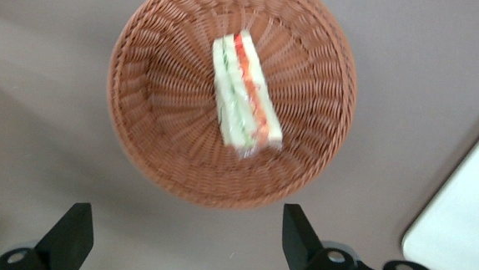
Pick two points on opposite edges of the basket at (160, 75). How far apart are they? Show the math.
Physical size ≈ 29.0 cm
Edges: (108, 87), (355, 87)
Size in the image = 355 − 108 = 247 px
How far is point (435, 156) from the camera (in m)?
0.44
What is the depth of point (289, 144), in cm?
43.6
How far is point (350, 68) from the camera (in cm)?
36.5
